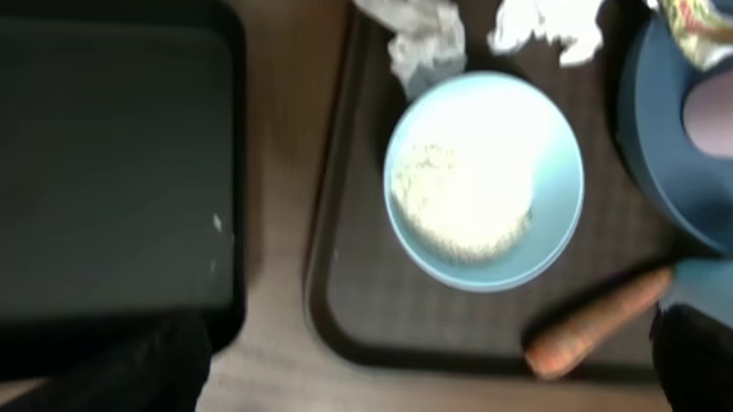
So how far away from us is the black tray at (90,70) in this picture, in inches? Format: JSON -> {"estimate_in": 10.5}
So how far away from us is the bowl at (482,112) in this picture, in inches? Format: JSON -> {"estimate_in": 11.6}
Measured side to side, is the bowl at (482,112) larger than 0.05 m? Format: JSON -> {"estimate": true}
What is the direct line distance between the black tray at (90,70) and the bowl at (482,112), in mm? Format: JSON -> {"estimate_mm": 219}
